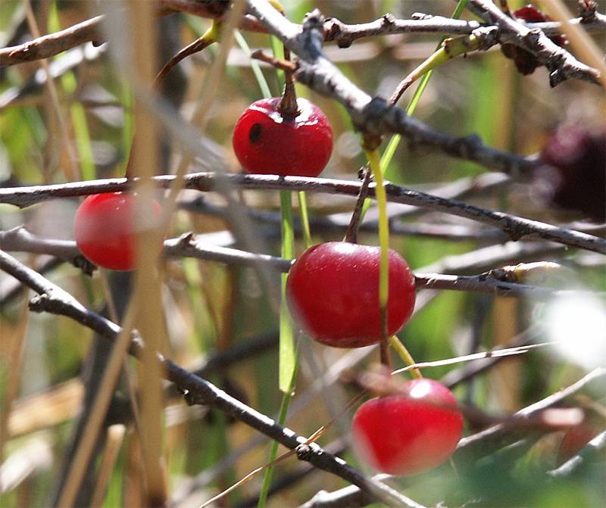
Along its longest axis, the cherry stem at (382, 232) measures 2.4 cm.
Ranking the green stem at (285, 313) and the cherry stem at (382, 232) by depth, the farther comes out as the green stem.
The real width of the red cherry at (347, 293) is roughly 1.5 cm.
